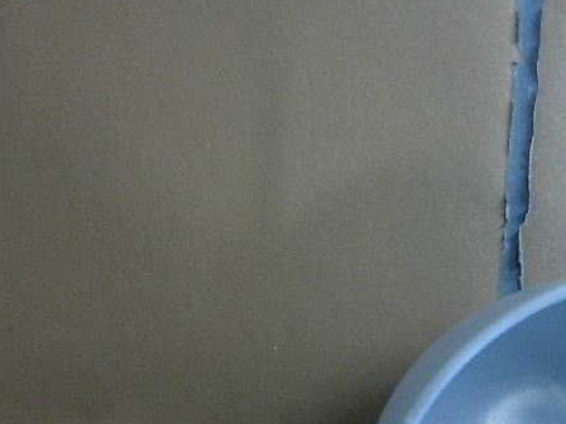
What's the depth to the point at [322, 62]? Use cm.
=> 18.6
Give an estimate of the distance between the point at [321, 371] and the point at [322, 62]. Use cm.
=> 9.8
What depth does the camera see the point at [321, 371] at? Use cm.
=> 18.6
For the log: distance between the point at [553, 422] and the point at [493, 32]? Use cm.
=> 12.9
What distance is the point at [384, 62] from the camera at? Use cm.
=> 18.9
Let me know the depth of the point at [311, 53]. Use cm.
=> 18.6
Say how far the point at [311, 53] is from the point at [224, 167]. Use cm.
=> 4.5
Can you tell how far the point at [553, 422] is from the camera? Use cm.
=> 18.2
